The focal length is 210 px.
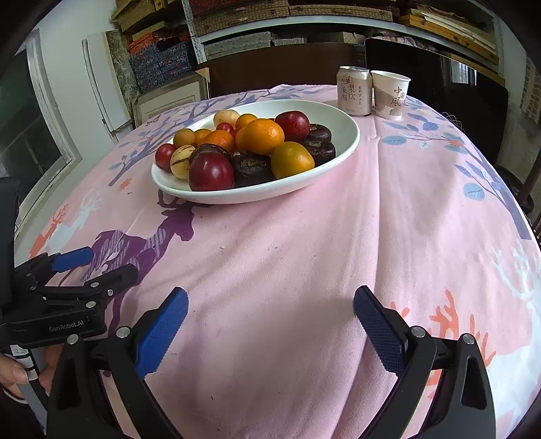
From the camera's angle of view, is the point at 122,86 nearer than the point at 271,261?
No

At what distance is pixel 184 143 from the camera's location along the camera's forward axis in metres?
0.221

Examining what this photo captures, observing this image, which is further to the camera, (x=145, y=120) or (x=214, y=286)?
(x=145, y=120)

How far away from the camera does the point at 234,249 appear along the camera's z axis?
0.527 feet

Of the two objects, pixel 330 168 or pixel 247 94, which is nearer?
pixel 330 168

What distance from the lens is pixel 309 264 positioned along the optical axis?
0.143 m

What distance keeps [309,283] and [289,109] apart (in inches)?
11.15

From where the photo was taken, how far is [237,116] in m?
0.273

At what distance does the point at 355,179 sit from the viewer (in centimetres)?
19.2

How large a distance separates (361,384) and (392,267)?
0.081m

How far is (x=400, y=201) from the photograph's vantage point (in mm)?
163

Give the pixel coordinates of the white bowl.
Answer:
(341,148)

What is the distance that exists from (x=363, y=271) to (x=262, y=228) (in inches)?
3.36

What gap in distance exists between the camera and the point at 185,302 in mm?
110

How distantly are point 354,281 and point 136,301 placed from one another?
0.171 metres

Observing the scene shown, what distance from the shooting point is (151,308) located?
5.35 inches

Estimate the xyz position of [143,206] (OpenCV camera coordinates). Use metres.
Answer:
(-0.160, -0.029, 0.222)

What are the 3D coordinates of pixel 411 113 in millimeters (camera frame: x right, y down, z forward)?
(271, -228, 290)

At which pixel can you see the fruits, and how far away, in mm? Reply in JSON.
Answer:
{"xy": [250, 148], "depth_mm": 178}
